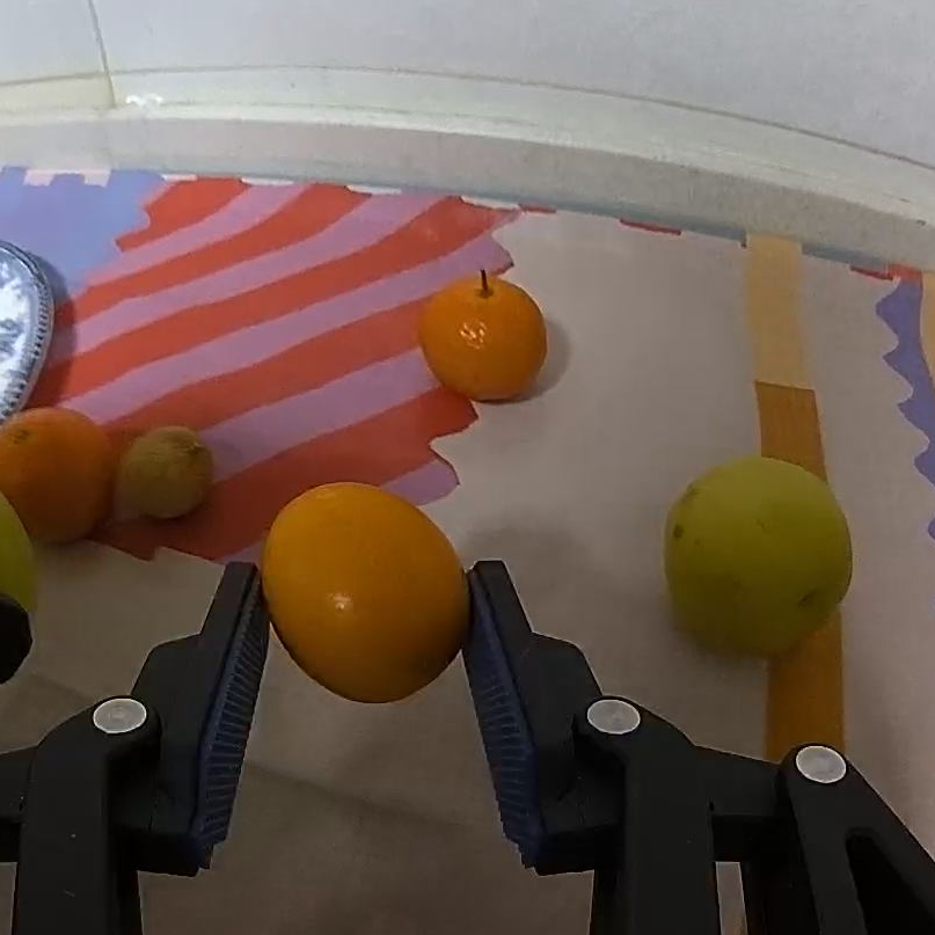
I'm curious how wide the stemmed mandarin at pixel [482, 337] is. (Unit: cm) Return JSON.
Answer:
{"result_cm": 4.2}
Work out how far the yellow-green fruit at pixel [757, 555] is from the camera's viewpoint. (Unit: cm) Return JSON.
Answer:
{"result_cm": 14.0}
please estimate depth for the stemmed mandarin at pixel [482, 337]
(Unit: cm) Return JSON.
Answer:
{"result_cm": 21.5}
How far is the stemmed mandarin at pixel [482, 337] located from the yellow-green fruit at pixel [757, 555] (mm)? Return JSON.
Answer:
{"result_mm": 106}
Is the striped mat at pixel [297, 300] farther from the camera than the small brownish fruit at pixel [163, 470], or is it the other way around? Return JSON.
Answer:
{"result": "striped mat"}
